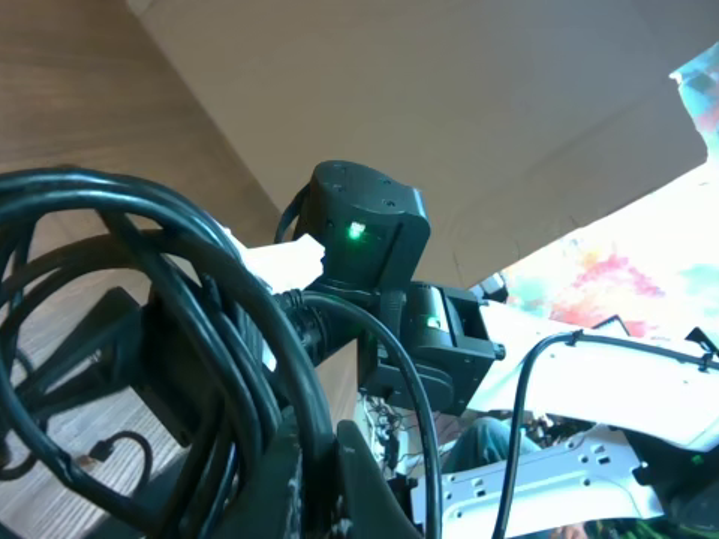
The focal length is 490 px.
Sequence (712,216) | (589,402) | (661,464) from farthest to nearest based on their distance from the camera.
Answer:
(712,216) → (661,464) → (589,402)

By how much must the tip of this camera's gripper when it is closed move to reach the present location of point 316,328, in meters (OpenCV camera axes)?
(-0.015, -0.001, 0.173)

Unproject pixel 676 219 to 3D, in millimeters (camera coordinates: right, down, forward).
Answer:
(1409, -224, 2269)

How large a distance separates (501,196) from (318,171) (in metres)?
0.670

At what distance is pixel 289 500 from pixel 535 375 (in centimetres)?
27.9

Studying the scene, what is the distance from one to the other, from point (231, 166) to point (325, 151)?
0.566 ft

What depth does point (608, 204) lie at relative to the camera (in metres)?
0.843

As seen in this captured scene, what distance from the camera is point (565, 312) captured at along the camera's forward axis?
2.490m

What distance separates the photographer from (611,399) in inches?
12.83

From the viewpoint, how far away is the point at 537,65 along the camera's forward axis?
788 mm

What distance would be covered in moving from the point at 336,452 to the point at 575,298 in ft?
8.570

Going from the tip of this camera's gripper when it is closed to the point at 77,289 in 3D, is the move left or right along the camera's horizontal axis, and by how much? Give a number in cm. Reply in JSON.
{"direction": "left", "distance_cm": 26.6}

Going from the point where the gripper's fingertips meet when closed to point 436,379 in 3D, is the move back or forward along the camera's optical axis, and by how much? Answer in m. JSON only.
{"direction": "forward", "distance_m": 0.191}

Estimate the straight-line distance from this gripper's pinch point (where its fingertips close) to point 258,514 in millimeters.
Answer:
37

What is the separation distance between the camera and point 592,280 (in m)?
2.420

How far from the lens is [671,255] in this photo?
2319 mm

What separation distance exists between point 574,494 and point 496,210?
55.9 cm

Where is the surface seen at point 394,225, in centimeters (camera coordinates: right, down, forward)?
(1.7, -2.2, 24.9)

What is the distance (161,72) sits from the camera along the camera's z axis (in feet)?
2.643

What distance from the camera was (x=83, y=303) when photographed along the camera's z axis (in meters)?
0.448

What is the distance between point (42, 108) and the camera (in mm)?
527

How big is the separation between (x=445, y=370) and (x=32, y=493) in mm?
309

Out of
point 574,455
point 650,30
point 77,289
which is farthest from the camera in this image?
point 650,30

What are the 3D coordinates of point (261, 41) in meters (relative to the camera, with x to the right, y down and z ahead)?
(-0.171, -0.397, 0.831)

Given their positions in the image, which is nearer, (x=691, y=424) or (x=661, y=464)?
(x=691, y=424)

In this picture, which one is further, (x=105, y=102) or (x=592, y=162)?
(x=592, y=162)

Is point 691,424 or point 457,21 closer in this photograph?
point 691,424
